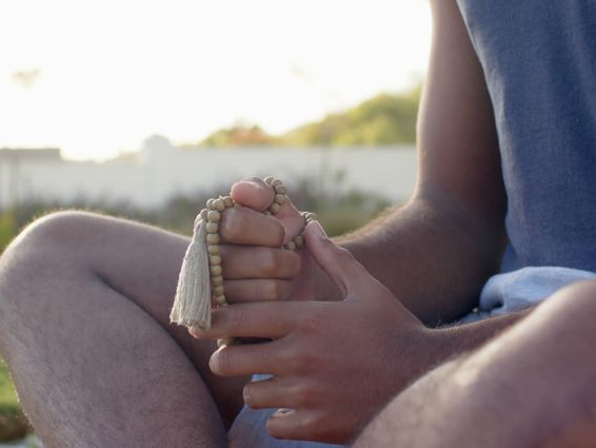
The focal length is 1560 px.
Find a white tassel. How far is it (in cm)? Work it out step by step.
Pixel: (193, 281)
Edges: (189, 327), (202, 210)
Apparent size = sqrt((202 - 189)**2 + (327 - 210)**2) = 118 px
Real size ~ 8.8 cm
Distance = focal length * real size / apparent size = 1560 * 8.8 / 118 = 116.3 cm
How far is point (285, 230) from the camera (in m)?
1.239
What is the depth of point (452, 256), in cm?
149.0
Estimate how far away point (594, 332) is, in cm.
92.5
